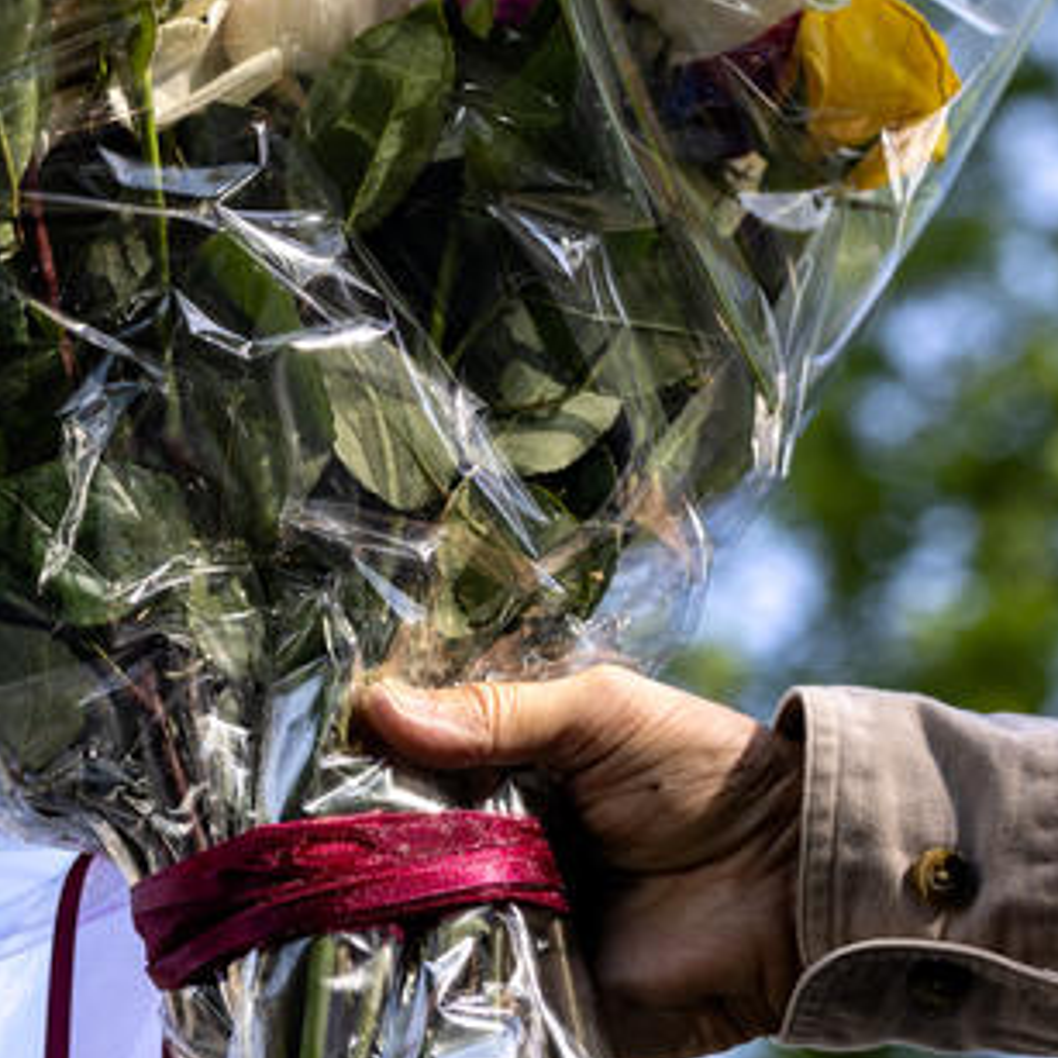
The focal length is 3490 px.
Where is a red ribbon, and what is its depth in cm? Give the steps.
Location: (336, 883)
Edge pixels: (132, 918), (546, 846)
Span in pixels = sqrt((546 - 132)^2 + (918 - 846)^2) = 420 px
Real span: about 8.5 cm
Depth = focal length * real span / span in pixels = 3490 * 8.5 / 420 = 70.6 cm
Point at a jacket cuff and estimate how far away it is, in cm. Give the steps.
Location: (942, 877)
Edge pixels: (901, 694), (980, 1045)
Span in pixels = sqrt((980 - 901)^2 + (1045 - 694)^2) = 360 px
Real span: about 8.2 cm
Depth = focal length * real span / span in pixels = 3490 * 8.2 / 360 = 79.5 cm
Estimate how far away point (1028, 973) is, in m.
0.787
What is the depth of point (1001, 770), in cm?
80.1
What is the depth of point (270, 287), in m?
0.706
